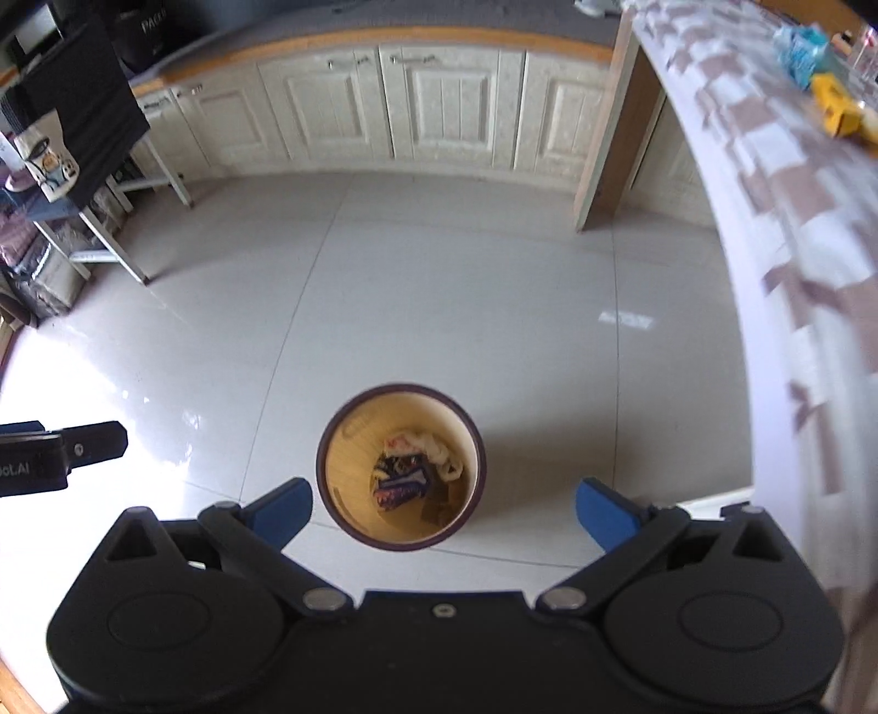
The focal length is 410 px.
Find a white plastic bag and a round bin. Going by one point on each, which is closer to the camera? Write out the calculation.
White plastic bag: pixel (433, 446), depth ≈ 74.4 cm
Round bin: pixel (341, 440), depth ≈ 61.7 cm
Depths: 61.7 < 74.4
Closer to the camera: round bin
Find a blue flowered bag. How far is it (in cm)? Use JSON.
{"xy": [400, 488], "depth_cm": 72.8}
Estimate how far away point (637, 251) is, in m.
1.00
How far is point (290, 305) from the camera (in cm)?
96.4
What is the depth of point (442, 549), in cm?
75.0
